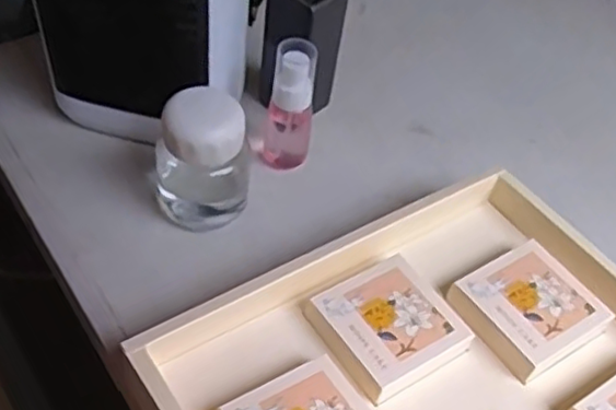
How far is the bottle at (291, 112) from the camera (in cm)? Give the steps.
Endpoints: (303, 39), (279, 170)
Actual size ≈ 11.3 cm
Apparent size = √((303 - 279)² + (170 - 39)²) = 133 px
Focal length ≈ 700 px
Distance = focal length · actual size / apparent size = 700 · 11.3 / 133 = 59.5 cm
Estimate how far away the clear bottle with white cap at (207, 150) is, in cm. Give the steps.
Endpoints: (201, 86), (201, 230)
Actual size ≈ 11.6 cm
Apparent size = 230 - 86 = 144 px
Distance = focal length · actual size / apparent size = 700 · 11.6 / 144 = 56.4 cm
